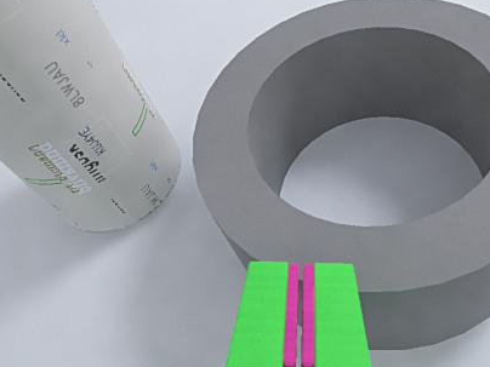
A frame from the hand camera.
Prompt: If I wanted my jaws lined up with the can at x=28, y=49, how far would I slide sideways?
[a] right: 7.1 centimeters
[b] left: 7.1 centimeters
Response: b

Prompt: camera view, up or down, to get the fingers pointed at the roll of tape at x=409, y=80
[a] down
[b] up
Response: b

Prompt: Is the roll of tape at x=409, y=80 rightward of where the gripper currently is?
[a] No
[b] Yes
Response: b

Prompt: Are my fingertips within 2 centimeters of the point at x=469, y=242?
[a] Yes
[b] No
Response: b

